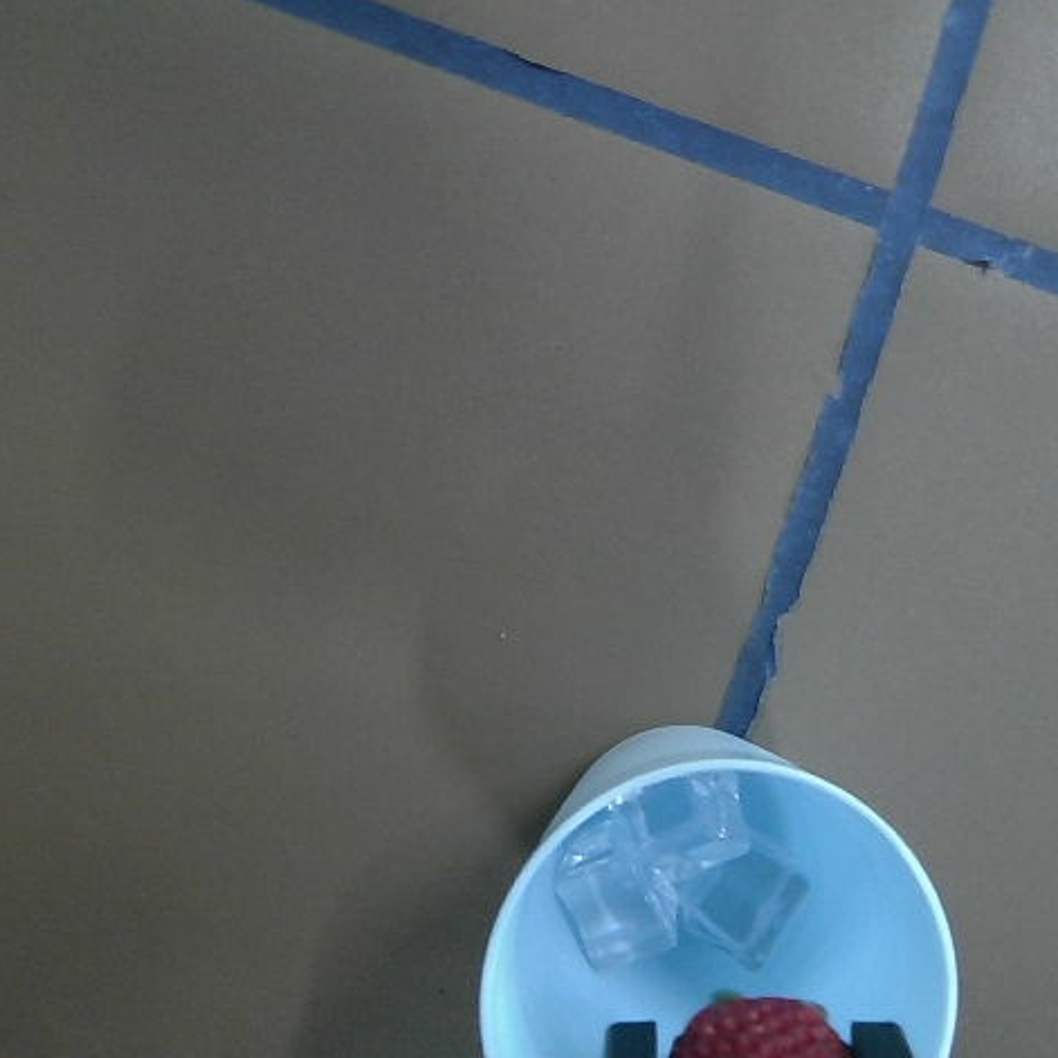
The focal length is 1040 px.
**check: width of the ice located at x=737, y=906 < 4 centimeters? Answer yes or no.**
Yes.

